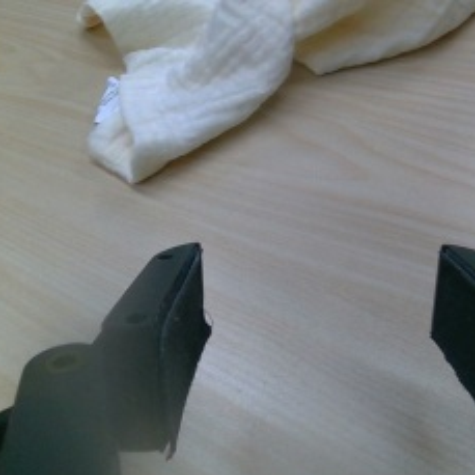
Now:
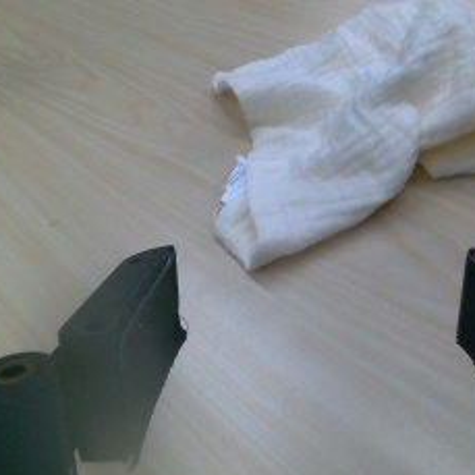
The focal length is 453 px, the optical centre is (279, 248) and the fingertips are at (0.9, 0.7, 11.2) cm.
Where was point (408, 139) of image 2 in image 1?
[282, 26]
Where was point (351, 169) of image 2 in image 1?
[229, 66]
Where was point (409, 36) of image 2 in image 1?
out of view
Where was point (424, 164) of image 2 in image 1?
[305, 62]
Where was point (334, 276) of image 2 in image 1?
[227, 175]
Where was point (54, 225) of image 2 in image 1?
out of view
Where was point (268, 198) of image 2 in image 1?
[145, 107]
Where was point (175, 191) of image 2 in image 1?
[44, 125]
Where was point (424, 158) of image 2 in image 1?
[303, 53]
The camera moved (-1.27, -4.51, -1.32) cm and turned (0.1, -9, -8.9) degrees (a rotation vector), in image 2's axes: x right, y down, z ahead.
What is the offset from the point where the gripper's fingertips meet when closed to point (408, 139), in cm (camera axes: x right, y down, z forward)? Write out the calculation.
Same point in image 1: (282, 26)
Lens distortion: small
Without the rotation = (282, 26) rotated by (-0.1, 9, 8.9) degrees = (389, 31)
Shift in y = 31 - 139 = -108 px
Pixels from centre = 31 - 248 = -217 px
Depth = (focal length × move down - pixels from centre × move ahead) / shift = (453 × (-4.51) - (-217) × (-1.32)) / (-108) = (-2043.03 - 286.44) / (-108) = -2329.47 / (-108) = 21.6 cm
Right of the camera = (x - centre x) × depth / focal length = (408 - 279) × 21.6 / 453 = 6.2 cm
Down from the camera = (y - centre y) × depth / focal length = (139 - 248) × 21.6 / 453 = -5.2 cm
From the fingertips = (right, down, depth) - fingertips = (6.2, -5.2, 21.6) - (0.9, 0.7, 11.2) = (5.3, -5.9, 10.4) cm
Is that point where the fingertips would close? no
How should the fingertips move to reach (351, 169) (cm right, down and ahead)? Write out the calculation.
Same point in image 1: (229, 66)
Lens distortion: small
Without the rotation = (229, 66) rotated by (-0.1, 9, 8.9) degrees = (329, 67)
Shift in y = 67 - 169 = -102 px
Pixels from centre = 67 - 248 = -181 px
Depth = (focal length × move down - pixels from centre × move ahead) / shift = (453 × (-4.51) - (-181) × (-1.32)) / (-102) = (-2043.03 - 238.92) / (-102) = -2281.95 / (-102) = 22.4 cm
Right of the camera = (x - centre x) × depth / focal length = (351 - 279) × 22.4 / 453 = 3.6 cm
Down from the camera = (y - centre y) × depth / focal length = (169 - 248) × 22.4 / 453 = -3.9 cm
From the fingertips = (right, down, depth) - fingertips = (3.6, -3.9, 22.4) - (0.9, 0.7, 11.2) = (2.7, -4.6, 11.2) cm
Is that point where the fingertips would close? no
